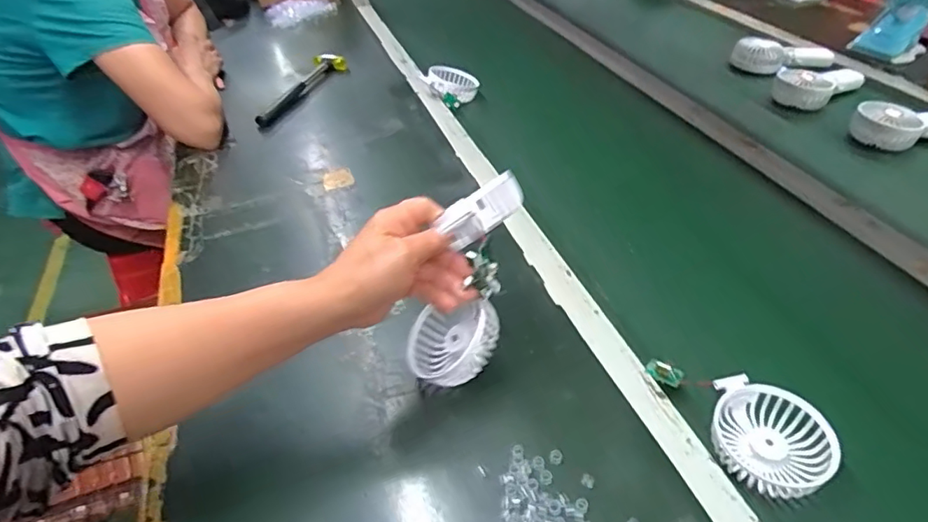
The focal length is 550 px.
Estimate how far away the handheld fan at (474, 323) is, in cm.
47.7
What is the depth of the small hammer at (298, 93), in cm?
97.9
